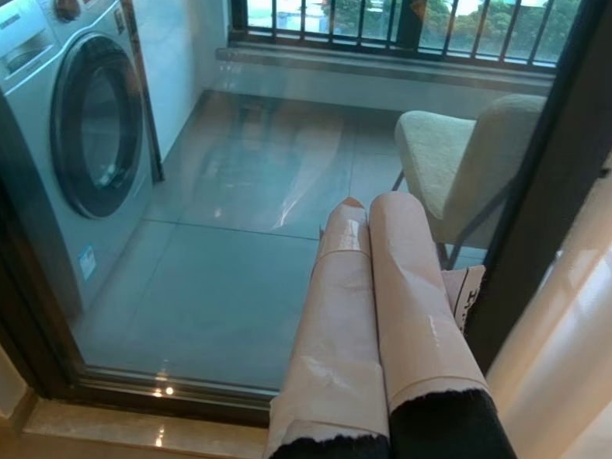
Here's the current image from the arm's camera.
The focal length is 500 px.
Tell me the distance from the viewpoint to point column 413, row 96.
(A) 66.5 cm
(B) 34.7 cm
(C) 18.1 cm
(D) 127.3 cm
(A) 66.5 cm
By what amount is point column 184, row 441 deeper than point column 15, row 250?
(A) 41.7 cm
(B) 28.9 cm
(B) 28.9 cm
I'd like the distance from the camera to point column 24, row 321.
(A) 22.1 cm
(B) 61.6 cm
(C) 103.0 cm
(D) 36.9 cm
(C) 103.0 cm
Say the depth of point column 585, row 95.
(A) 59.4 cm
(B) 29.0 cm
(A) 59.4 cm
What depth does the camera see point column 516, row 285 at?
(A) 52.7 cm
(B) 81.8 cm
(B) 81.8 cm
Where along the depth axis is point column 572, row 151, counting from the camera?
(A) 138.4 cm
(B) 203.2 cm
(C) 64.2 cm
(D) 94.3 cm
(C) 64.2 cm
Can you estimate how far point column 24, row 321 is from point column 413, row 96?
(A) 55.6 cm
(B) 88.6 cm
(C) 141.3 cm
(B) 88.6 cm
